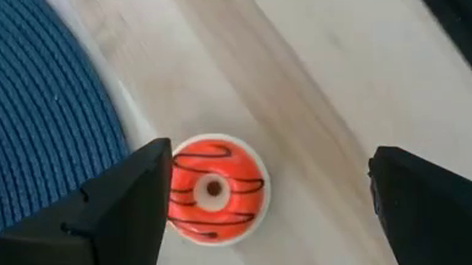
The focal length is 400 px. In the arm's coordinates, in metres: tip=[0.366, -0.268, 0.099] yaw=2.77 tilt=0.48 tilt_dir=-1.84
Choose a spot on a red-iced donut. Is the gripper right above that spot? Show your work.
Red-iced donut: at (215, 189)
Spot straight below the gripper: (271, 152)
Offset right in the picture ≈ -0.025 m
Offset up in the picture ≈ -0.015 m
Picture right, in the arm's axes = (cos(yaw), sin(yaw)) = (cos(2.77), sin(2.77)) = (-0.932, 0.363)
Picture up, in the arm's axes = (-sin(yaw), cos(yaw)) = (-0.363, -0.932)
Move = offset right * picture right + offset up * picture up = -0.025 * (-0.932, 0.363) + (-0.015) * (-0.363, -0.932) = (0.029, 0.005) m
Target = tip + move = (0.366, -0.268) + (0.029, 0.005) = (0.395, -0.263) m
Distance to move = sqrt(0.029^2 + 0.005^2) = 0.029 m
Lined up (within 0.02 m)? 0.029 >= 0.02, so no
